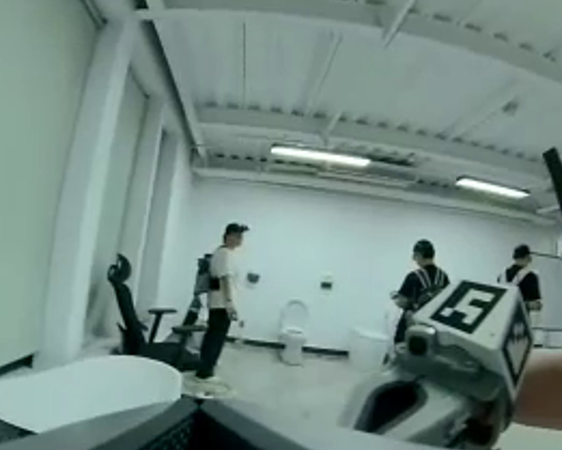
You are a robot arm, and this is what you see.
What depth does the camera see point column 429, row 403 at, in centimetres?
23.2cm, roughly.
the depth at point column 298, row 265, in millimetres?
4067mm.
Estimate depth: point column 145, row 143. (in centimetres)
Roughly 247.0cm from the viewpoint.
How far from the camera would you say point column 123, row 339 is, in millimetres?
It's 1861mm away.
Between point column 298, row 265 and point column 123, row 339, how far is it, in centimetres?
About 253.4cm.
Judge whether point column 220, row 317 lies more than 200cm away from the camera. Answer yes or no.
yes
